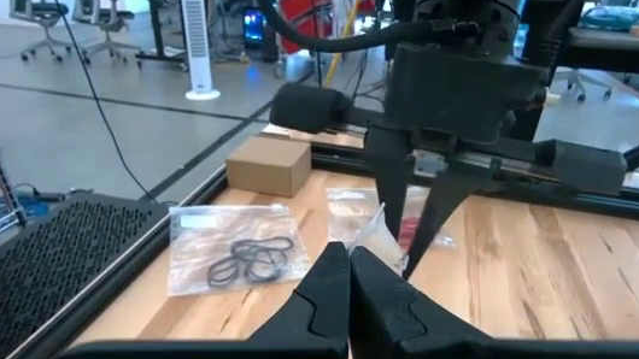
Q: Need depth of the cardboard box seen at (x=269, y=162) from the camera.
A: 59.2cm
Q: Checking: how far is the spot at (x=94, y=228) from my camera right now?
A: 75.9cm
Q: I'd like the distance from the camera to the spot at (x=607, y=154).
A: 19.2cm
